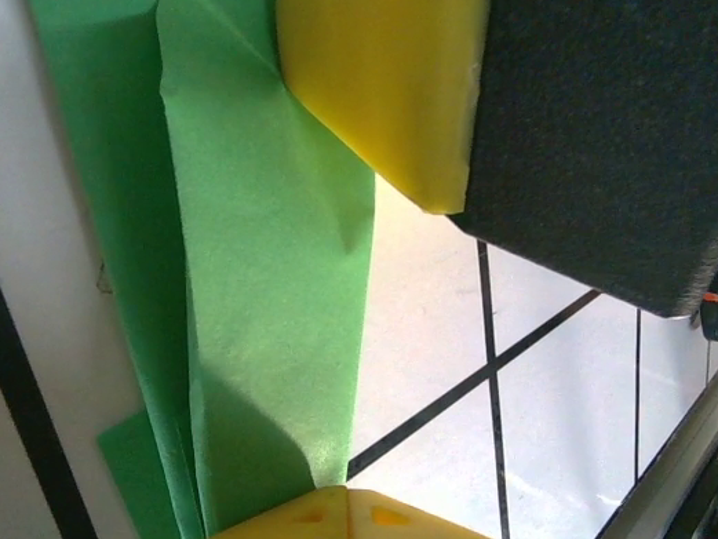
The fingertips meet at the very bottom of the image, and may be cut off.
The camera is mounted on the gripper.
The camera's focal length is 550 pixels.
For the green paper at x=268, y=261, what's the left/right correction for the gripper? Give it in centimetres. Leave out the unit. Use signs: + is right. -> -1.1
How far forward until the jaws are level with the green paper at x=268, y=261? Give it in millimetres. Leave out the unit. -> 8
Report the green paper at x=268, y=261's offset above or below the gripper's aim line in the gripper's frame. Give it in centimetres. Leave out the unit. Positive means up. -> 4.4
